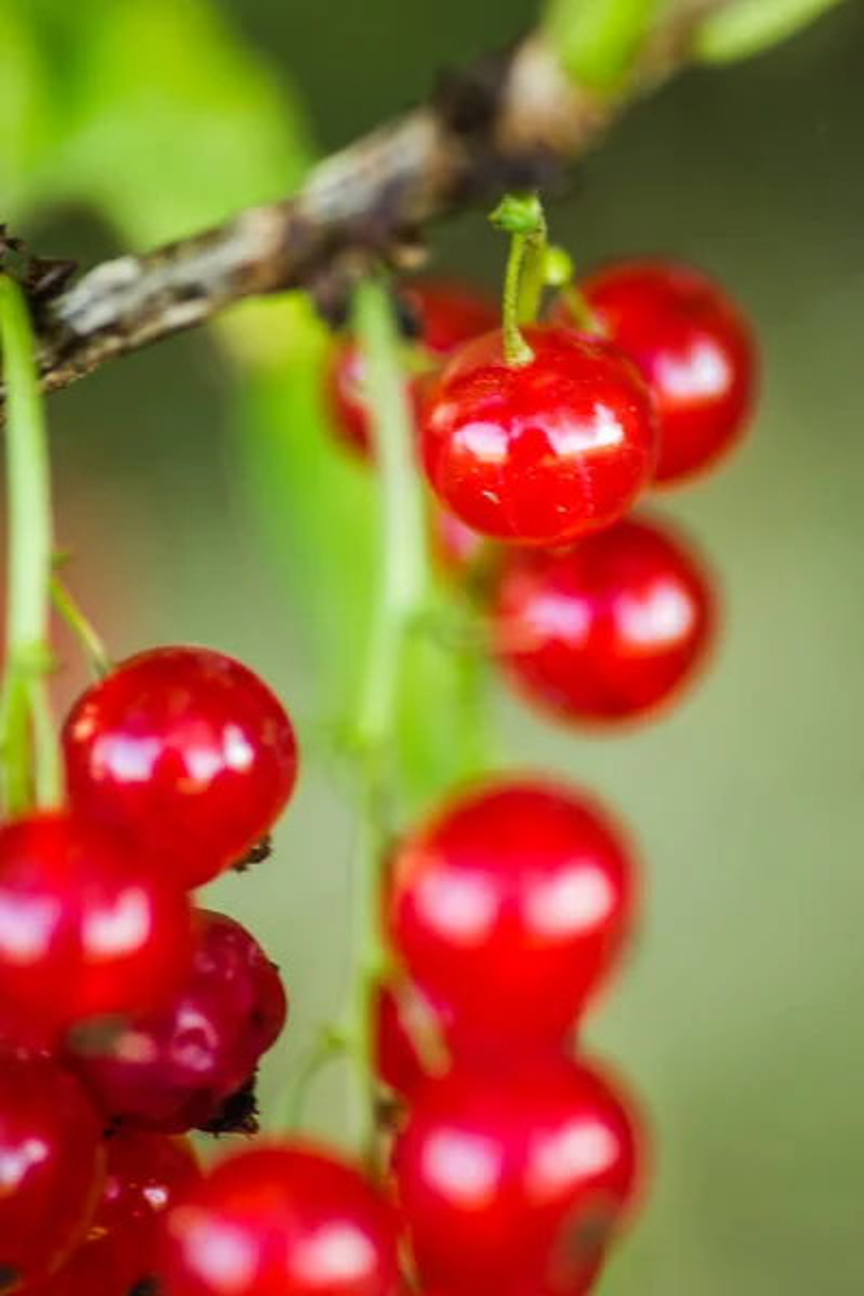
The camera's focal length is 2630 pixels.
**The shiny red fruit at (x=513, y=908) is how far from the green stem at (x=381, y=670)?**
1.5 centimetres.

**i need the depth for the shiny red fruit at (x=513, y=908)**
8.8 centimetres.

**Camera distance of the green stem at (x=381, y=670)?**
9.9 centimetres.

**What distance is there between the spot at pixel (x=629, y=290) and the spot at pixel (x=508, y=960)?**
4.2 centimetres.

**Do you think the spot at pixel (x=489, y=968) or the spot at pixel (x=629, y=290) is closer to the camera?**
The spot at pixel (x=489, y=968).

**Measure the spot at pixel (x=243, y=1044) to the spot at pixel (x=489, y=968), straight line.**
1.7 centimetres.

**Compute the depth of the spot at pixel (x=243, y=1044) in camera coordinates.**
10.2 centimetres.

